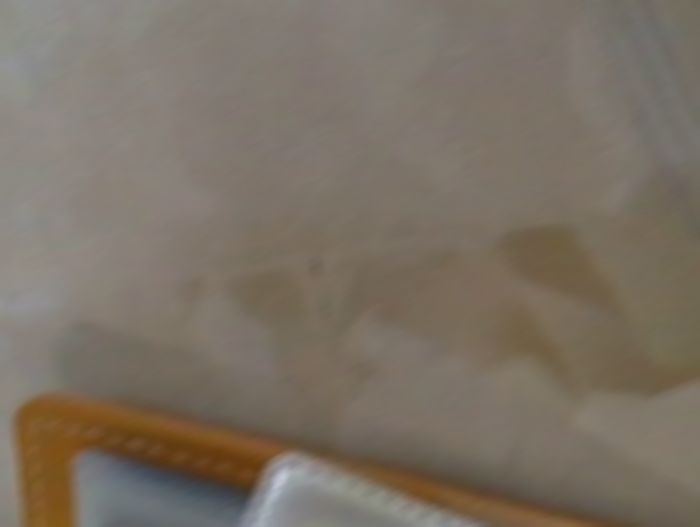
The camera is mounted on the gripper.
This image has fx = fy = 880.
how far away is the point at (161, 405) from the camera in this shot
4.9in
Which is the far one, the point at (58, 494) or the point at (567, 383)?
the point at (58, 494)
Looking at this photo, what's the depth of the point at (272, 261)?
4.4in
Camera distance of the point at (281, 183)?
4.3in
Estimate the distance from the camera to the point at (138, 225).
4.7in
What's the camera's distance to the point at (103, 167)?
4.7in
